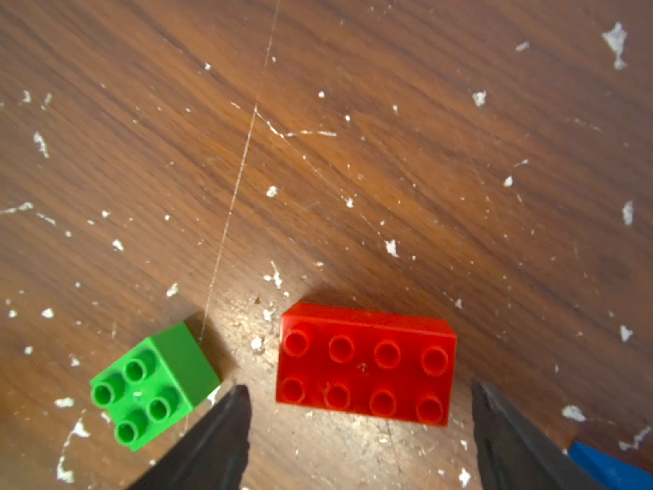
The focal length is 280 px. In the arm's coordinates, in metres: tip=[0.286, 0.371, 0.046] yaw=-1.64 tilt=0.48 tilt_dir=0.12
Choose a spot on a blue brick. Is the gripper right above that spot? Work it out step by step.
Blue brick: at (613, 468)
Where the gripper would land: (355, 395)
Gap right in the picture ≈ 0.097 m
Gap up in the picture ≈ -0.029 m
Picture right, in the arm's axes = (cos(yaw), sin(yaw)) = (cos(-1.64), sin(-1.64)) = (-0.069, -0.998)
Picture up, in the arm's axes = (-sin(yaw), cos(yaw)) = (0.998, -0.069)
Move = gap right × picture right + gap up × picture up = 0.097 × (-0.069, -0.998) + (-0.029) × (0.998, -0.069) = (-0.036, -0.095) m
Goal = tip + move = (0.286, 0.371) + (-0.036, -0.095) = (0.250, 0.276) m
Distance to move = √((-0.036)² + (-0.095)²) = 0.102 m
Lined up (within 0.02 m)? 0.102 ≥ 0.02, so no
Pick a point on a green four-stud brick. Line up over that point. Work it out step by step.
Green four-stud brick: at (155, 387)
Where the gripper would land: (355, 395)
Gap right in the picture ≈ -0.077 m
Gap up in the picture ≈ -0.001 m
Picture right, in the arm's axes = (cos(yaw), sin(yaw)) = (cos(-1.64), sin(-1.64)) = (-0.069, -0.998)
Picture up, in the arm's axes = (-sin(yaw), cos(yaw)) = (0.998, -0.069)
Move = gap right × picture right + gap up × picture up = -0.077 × (-0.069, -0.998) + (-0.001) × (0.998, -0.069) = (0.004, 0.077) m
Goal = tip + move = (0.286, 0.371) + (0.004, 0.077) = (0.290, 0.448) m
Distance to move = √(0.004² + 0.077²) = 0.077 m
Lined up before the move (within 0.02 m)? 0.077 ≥ 0.02, so no
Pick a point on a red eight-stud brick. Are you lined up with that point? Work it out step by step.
Red eight-stud brick: at (365, 365)
Where the gripper would land: (355, 395)
Gap right in the picture ≈ 0.003 m
Gap up in the picture ≈ 0.010 m
Picture right, in the arm's axes = (cos(yaw), sin(yaw)) = (cos(-1.64), sin(-1.64)) = (-0.069, -0.998)
Picture up, in the arm's axes = (-sin(yaw), cos(yaw)) = (0.998, -0.069)
Move = gap right × picture right + gap up × picture up = 0.003 × (-0.069, -0.998) + 0.010 × (0.998, -0.069) = (0.010, -0.004) m
Goal = tip + move = (0.286, 0.371) + (0.010, -0.004) = (0.296, 0.367) m
Distance to move = √(0.010² + (-0.004)²) = 0.011 m
Lined up (within 0.02 m)? 0.011 < 0.02, so yes
